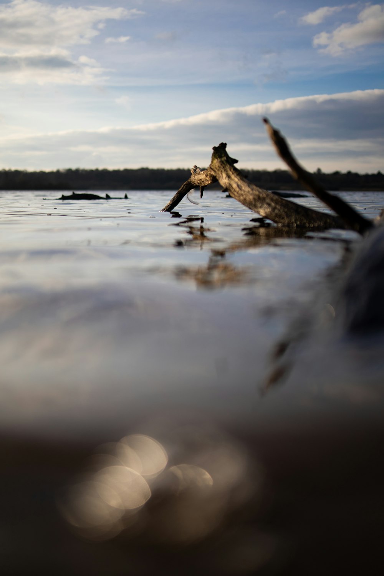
the submerged log at (270, 199) depth estimate:
3.5 m
point (15, 485) camera distance:
1.1 m
point (297, 395) depth:
1.3 m
point (28, 394) camera range:
1.3 m
